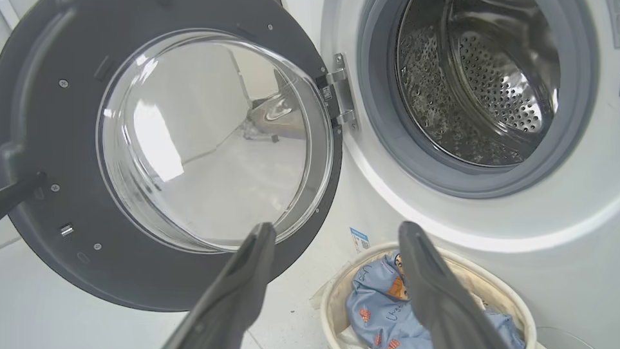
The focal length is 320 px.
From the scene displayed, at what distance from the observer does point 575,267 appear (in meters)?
0.35

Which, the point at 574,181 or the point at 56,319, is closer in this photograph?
the point at 574,181

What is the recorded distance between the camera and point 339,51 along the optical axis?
21.69 inches

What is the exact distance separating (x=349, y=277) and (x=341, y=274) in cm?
1.9

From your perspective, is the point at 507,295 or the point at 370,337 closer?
the point at 507,295

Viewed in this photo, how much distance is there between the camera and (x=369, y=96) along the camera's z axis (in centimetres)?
54.5

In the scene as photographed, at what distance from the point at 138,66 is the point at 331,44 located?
1.035ft

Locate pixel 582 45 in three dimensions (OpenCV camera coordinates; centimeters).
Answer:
(25.3, -12.1, 27.0)

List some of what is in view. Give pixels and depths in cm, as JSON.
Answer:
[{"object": "door", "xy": [24, 147], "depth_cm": 30.4}]

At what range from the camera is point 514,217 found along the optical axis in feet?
1.35

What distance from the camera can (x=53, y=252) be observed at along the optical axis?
0.34 metres

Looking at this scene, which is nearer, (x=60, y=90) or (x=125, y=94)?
(x=60, y=90)

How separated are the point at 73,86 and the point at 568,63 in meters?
0.48

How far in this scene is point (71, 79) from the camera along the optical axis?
1.031 feet

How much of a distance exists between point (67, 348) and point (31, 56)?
0.88 metres

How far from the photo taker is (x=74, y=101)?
0.32m

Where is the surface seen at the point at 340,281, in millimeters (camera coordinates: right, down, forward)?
(51, 181, 530)

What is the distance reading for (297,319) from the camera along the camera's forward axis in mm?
743
